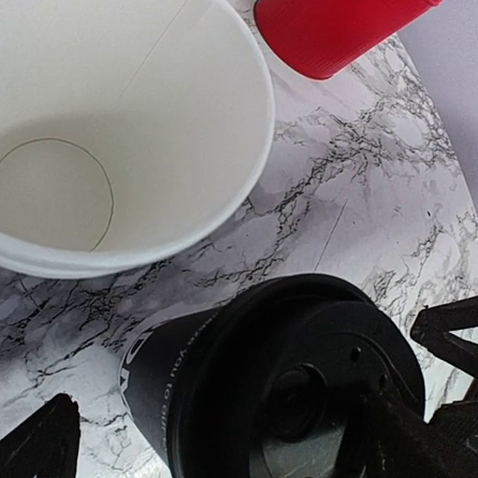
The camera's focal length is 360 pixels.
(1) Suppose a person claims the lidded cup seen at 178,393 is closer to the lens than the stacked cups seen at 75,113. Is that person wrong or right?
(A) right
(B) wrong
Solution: A
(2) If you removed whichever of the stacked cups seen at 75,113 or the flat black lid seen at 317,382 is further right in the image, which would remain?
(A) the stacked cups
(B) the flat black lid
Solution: A
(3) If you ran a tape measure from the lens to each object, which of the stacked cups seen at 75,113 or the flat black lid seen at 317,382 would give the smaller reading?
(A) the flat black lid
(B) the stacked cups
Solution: A
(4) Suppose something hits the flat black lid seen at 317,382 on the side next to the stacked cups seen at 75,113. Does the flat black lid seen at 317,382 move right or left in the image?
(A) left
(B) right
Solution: B
